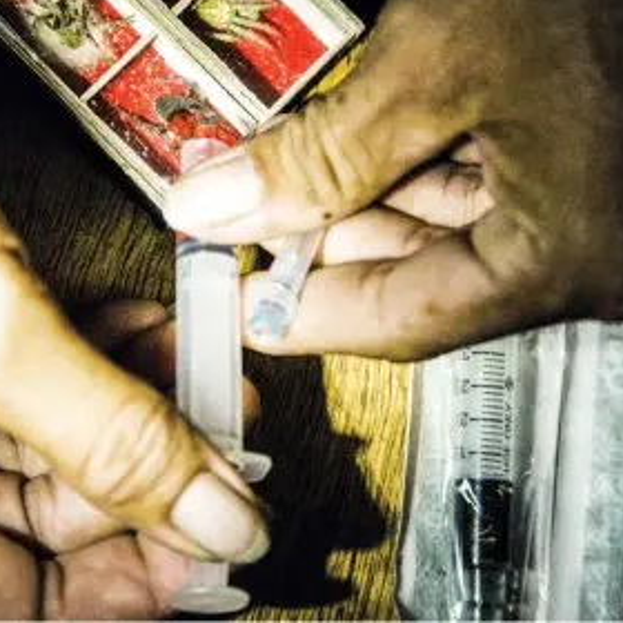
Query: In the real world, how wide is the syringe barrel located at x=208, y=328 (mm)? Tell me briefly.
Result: I'd put it at 13 millimeters.
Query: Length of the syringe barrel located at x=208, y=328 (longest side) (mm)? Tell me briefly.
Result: It measures roughly 63 millimeters.
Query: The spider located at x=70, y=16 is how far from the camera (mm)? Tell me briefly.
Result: 236 millimeters, roughly.
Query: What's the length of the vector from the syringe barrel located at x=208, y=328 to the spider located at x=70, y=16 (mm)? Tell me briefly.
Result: About 83 millimeters.
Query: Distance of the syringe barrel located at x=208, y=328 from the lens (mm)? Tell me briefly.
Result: 208 millimeters or so.
